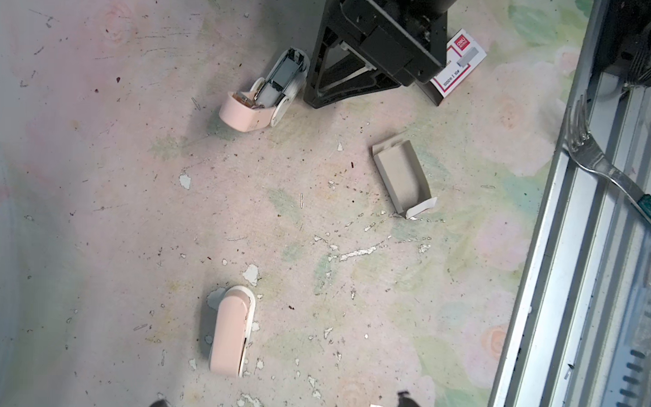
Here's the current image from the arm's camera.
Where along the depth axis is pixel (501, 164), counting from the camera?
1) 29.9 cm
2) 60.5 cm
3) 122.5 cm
1)
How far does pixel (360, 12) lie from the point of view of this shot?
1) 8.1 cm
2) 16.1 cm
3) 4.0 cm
2)
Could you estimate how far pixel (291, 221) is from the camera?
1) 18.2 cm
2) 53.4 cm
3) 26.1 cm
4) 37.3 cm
3)
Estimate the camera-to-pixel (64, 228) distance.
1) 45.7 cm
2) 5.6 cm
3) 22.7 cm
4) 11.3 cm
3)
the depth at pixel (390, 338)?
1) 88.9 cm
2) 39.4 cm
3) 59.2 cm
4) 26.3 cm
4)
